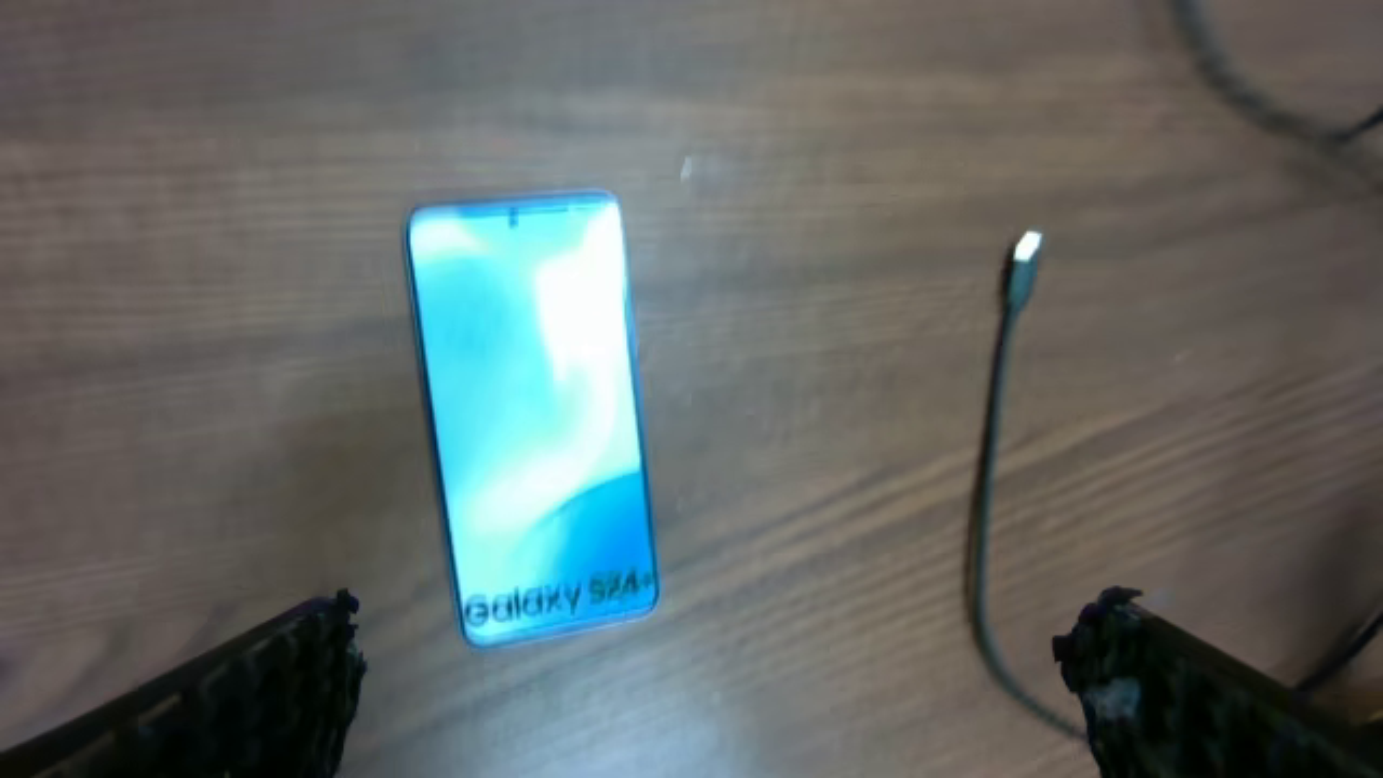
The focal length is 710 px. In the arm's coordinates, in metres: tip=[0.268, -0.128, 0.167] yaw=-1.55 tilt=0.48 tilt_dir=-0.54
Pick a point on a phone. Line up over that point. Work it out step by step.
Phone: pixel (515, 260)
Going straight down, the gripper lands at: (566, 457)
Error right in the picture ≈ -0.018 m
Error up in the picture ≈ 0.070 m
Picture right, in the arm's axes = (cos(yaw), sin(yaw)) = (cos(-1.55), sin(-1.55)) = (0.021, -1.000)
Picture up, in the arm's axes = (-sin(yaw), cos(yaw)) = (1.000, 0.021)
Move = error right · picture right + error up · picture up = -0.018 · (0.021, -1.000) + 0.070 · (1.000, 0.021) = (0.070, 0.019) m
New position = tip + move = (0.268, -0.128) + (0.070, 0.019) = (0.338, -0.109) m
Length of the move = √(0.070² + 0.019²) = 0.073 m
Lined up before moving (within 0.02 m)? 0.073 ≥ 0.02, so no
